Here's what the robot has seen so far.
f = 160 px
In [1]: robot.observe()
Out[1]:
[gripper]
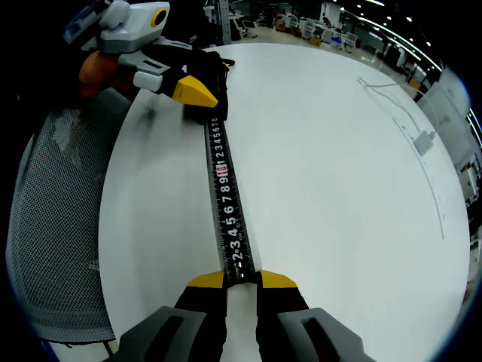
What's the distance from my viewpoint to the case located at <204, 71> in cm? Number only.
14.7
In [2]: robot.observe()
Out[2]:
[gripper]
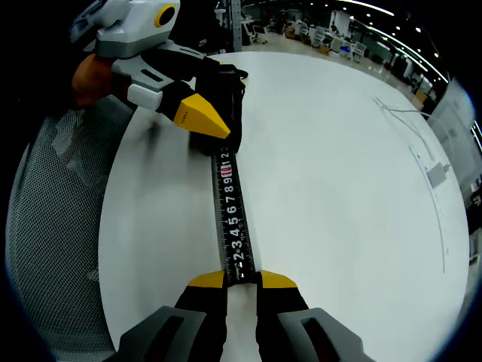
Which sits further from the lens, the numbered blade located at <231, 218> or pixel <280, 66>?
pixel <280, 66>
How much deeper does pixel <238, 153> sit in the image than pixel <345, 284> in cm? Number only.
6.1
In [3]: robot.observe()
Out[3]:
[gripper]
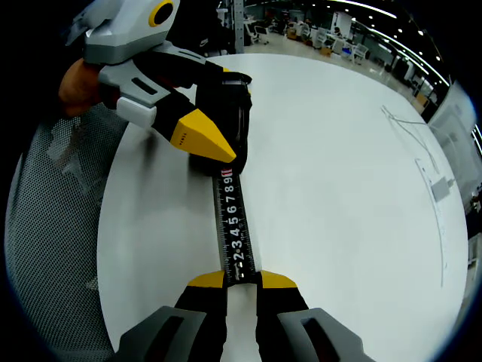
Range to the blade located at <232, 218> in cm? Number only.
12.1
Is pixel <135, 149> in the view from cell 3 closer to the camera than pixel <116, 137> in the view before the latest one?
yes
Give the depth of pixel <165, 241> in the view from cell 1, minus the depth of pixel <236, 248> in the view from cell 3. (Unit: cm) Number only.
2.2
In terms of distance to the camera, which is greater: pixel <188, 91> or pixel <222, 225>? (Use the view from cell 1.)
pixel <188, 91>
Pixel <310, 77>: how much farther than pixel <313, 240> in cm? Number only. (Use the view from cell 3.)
11.4
